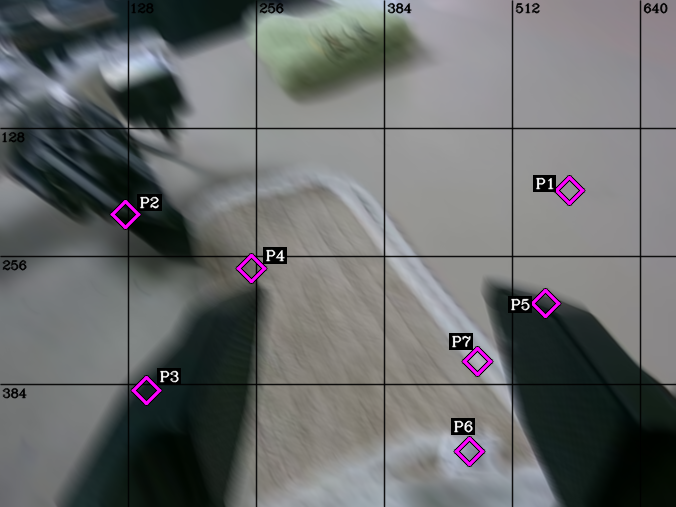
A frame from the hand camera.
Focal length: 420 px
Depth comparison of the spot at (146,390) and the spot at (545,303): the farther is the spot at (545,303).
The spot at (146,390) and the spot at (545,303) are 7.3 cm apart.
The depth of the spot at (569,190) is 25.4 cm.
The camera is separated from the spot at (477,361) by 18.0 cm.
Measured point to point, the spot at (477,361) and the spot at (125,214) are 19.4 cm apart.
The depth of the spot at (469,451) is 15.0 cm.
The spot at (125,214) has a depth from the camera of 22.7 cm.
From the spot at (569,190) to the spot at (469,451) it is 18.0 cm.
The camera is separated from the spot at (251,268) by 24.3 cm.
